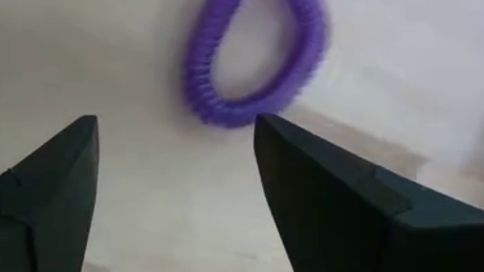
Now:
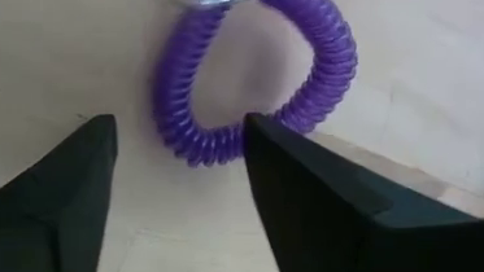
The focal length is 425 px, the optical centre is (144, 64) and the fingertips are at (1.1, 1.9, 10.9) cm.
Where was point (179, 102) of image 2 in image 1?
[204, 77]
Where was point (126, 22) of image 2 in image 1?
[141, 9]
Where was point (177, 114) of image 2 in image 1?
[202, 87]
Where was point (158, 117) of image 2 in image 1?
[186, 89]
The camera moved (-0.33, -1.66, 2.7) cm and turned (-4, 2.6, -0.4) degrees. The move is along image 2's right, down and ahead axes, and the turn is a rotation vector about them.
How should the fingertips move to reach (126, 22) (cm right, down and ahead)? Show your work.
Match in image 1: (141, 9)
Lens distortion: small
With the camera's turn undone = (141, 9) rotated by (4, -2.6, 0.4) degrees = (122, -22)
Disparity in y = -22 - 22 = -44 px
Pixels from centre = -22 - 64 = -86 px
Depth = (focal length * move down - pixels from centre * move ahead) / disparity = (425 * (-1.66) - (-86) * 2.7) / (-44) = (-705.5 - (-232.2)) / (-44) = -473.3 / (-44) = 10.8 cm
Right of the camera = (x - centre x) * depth / focal length = (126 - 144) * 10.8 / 425 = -0.5 cm
Down from the camera = (y - centre y) * depth / focal length = (22 - 64) * 10.8 / 425 = -1.1 cm
Offset = (right, down, depth) - fingertips = (-0.5, -1.1, 10.8) - (1.1, 1.9, 10.9) = (-1.6, -3.0, -0.1) cm
Between the fingers? no
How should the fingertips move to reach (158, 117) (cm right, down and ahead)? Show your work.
Match in image 1: (186, 89)
Lens distortion: small
With the camera's turn undone = (186, 89) rotated by (4, -2.6, 0.4) degrees = (166, 59)
Disparity in y = 59 - 117 = -58 px
Pixels from centre = 59 - 64 = -5 px
Depth = (focal length * move down - pixels from centre * move ahead) / disparity = (425 * (-1.66) - (-5) * 2.7) / (-58) = (-705.5 - (-13.5)) / (-58) = -692 / (-58) = 11.9 cm
Right of the camera = (x - centre x) * depth / focal length = (158 - 144) * 11.9 / 425 = 0.4 cm
Down from the camera = (y - centre y) * depth / focal length = (117 - 64) * 11.9 / 425 = 1.5 cm
Offset = (right, down, depth) - fingertips = (0.4, 1.5, 11.9) - (1.1, 1.9, 10.9) = (-0.7, -0.4, 1.0) cm
Between the fingers? maybe
